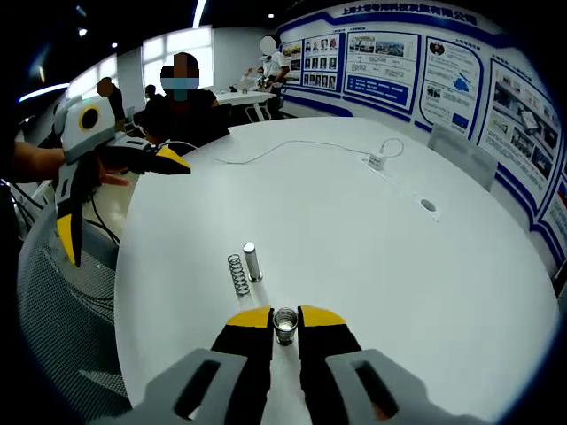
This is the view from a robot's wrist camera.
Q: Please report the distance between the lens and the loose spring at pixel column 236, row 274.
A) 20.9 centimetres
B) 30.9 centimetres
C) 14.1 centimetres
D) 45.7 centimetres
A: A)
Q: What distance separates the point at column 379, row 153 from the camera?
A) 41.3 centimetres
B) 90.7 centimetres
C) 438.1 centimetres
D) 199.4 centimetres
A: A)
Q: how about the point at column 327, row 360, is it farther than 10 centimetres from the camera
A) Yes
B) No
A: B)
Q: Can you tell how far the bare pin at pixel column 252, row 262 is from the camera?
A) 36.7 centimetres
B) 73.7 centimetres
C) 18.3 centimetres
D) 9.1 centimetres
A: C)
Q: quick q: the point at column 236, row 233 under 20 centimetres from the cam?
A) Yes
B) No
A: B)
